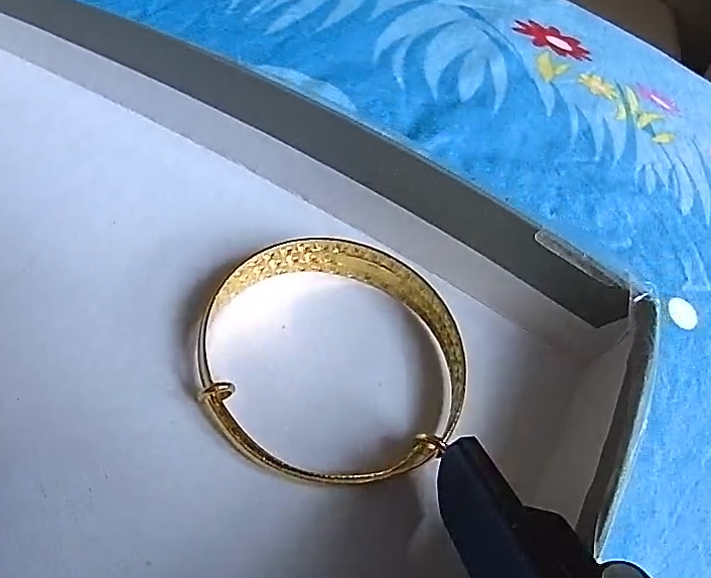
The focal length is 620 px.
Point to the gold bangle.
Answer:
(335,353)

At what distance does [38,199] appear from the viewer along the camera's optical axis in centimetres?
14.9

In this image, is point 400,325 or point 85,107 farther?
point 85,107

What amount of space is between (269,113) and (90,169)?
0.053 metres

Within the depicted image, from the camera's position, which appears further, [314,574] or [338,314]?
[338,314]

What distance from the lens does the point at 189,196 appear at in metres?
0.161

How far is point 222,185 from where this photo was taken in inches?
6.56

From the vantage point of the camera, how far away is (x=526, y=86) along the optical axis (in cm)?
24.2

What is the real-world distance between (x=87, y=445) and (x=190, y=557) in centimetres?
3.2

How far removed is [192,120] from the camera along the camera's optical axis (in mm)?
172

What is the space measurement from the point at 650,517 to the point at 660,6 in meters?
0.947

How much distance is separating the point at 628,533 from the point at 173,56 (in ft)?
0.583

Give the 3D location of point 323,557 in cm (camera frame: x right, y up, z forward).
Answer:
(-0.4, -5.2, 11.4)

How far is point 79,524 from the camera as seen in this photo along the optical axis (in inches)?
4.14

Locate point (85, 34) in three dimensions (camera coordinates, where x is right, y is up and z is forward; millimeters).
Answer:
(-83, 83, 173)

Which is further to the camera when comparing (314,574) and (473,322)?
(473,322)

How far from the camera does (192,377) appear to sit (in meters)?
0.131

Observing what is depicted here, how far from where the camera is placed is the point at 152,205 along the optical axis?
0.157m
